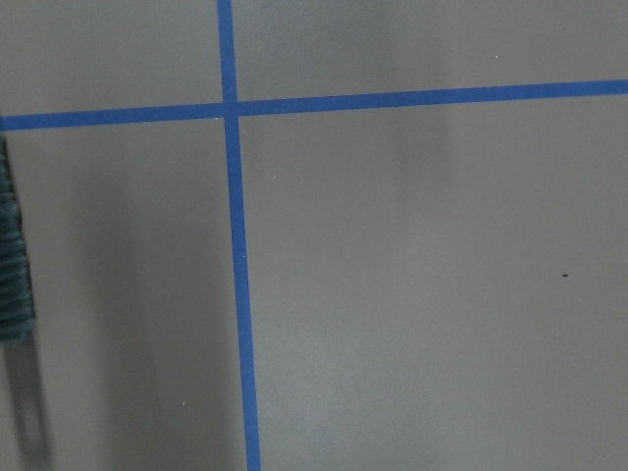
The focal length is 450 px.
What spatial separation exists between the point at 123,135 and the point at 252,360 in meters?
0.181

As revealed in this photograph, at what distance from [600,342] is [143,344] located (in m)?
0.325

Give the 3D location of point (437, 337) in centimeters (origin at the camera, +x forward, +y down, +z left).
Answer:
(32.2, 7.3, -8.7)

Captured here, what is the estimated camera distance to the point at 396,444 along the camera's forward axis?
0.327 m

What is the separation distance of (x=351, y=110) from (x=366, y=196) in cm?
6.0

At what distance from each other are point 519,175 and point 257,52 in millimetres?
199

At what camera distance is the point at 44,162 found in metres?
0.313

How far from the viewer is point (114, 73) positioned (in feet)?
1.015

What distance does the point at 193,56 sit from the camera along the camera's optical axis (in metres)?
0.309

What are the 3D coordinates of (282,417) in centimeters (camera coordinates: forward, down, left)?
(32.5, 13.2, 2.4)

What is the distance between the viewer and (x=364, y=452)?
0.327m

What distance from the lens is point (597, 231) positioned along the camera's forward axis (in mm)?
318

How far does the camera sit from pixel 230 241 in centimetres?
31.7

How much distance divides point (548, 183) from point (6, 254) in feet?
1.224

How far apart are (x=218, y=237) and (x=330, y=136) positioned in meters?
0.105

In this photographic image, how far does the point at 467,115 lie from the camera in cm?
31.3

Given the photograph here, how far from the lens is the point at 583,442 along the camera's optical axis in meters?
0.328

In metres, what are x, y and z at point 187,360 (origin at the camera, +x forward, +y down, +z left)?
(0.322, 0.090, 0.090)
